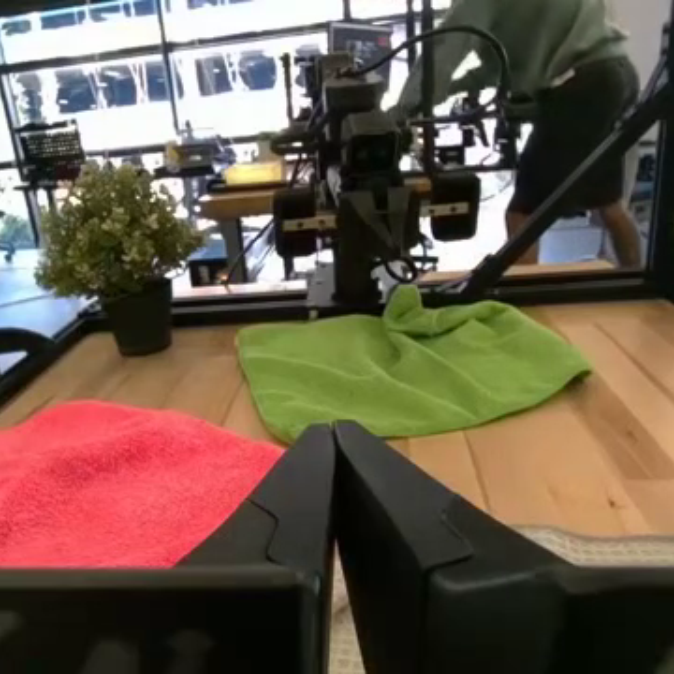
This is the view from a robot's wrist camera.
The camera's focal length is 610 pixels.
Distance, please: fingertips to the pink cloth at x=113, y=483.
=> 0.368 metres.
